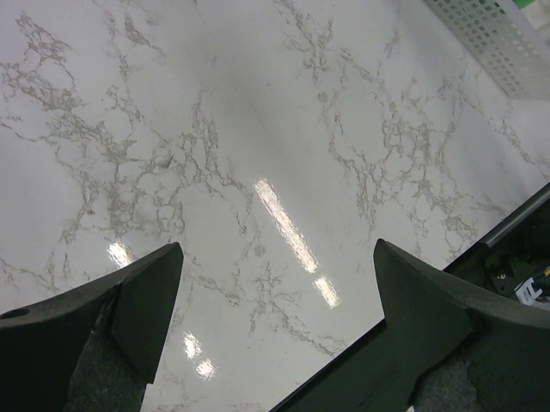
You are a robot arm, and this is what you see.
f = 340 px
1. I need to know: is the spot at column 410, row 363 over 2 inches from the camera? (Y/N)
Y.
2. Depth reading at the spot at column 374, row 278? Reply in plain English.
The spot at column 374, row 278 sits 17 inches from the camera.
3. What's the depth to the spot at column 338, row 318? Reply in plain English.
The spot at column 338, row 318 lies at roughly 16 inches from the camera.
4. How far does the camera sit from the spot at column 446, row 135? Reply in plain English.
In this image, the depth of the spot at column 446, row 135 is roughly 18 inches.
